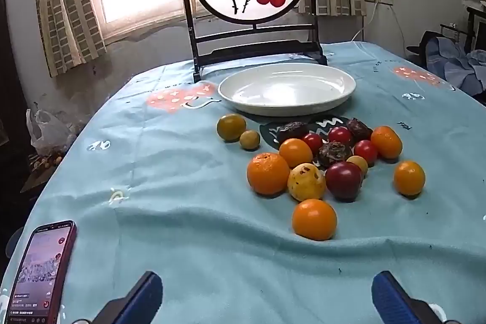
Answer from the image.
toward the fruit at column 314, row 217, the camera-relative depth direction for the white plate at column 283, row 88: closer
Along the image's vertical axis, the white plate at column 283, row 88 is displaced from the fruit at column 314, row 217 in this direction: up.
